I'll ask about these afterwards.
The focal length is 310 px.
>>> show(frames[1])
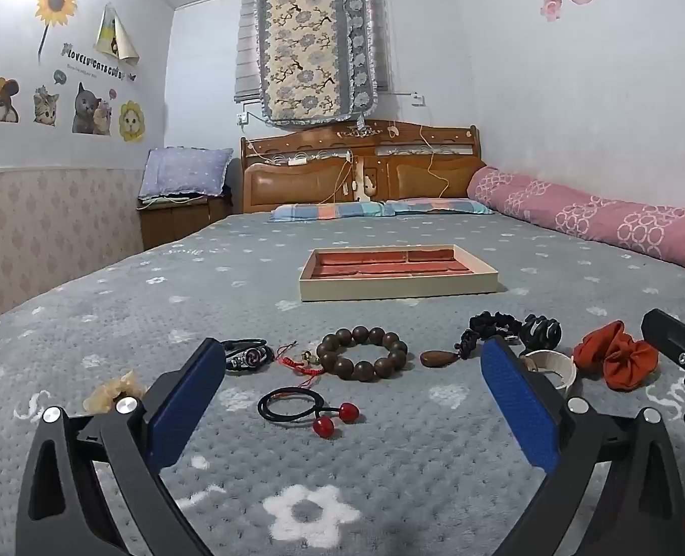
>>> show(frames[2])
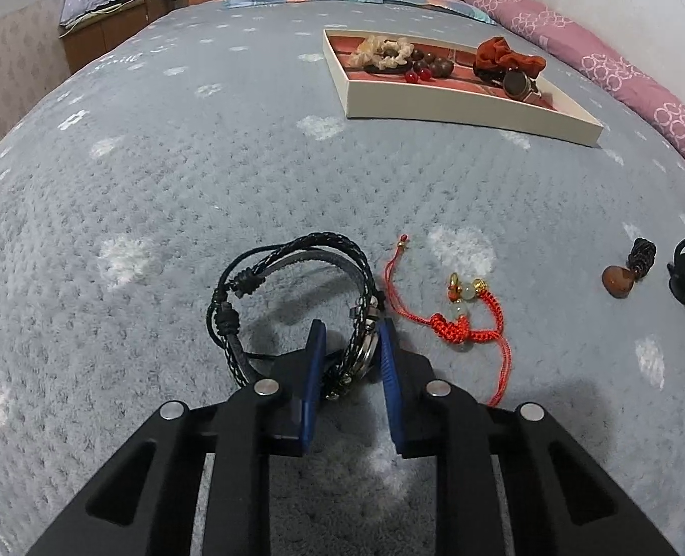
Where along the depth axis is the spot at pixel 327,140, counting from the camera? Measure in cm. 22 cm
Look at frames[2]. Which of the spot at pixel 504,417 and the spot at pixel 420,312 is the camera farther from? the spot at pixel 420,312
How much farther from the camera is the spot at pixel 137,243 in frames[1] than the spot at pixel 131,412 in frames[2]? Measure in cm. 174 cm
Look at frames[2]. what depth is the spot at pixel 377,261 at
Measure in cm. 15 cm
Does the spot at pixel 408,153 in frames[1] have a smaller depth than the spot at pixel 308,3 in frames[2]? no
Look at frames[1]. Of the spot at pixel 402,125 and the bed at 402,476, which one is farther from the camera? the spot at pixel 402,125
